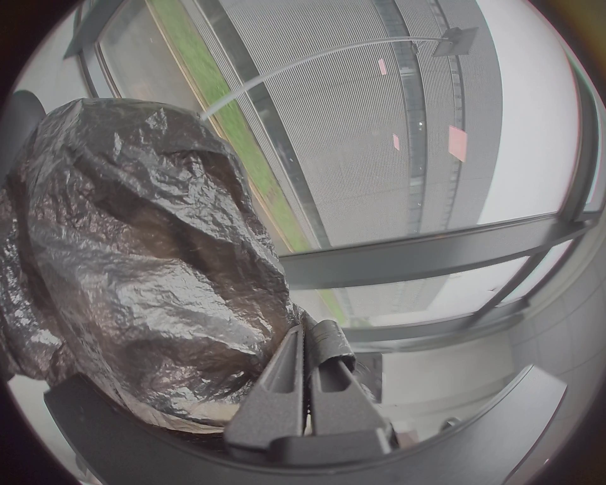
Measured from the camera, pixel <415, 186> is 46.7 cm away.
Measured from the camera, pixel <402, 269> is 55.3 cm away.
Measured from the camera, pixel <349, 274> is 62.5 cm away.
Measured from the camera, pixel <446, 203> is 51.8 cm away.
Measured from the camera, pixel <204, 108> is 35.5 cm away.
Measured from the camera, pixel <366, 137> is 37.8 cm away.
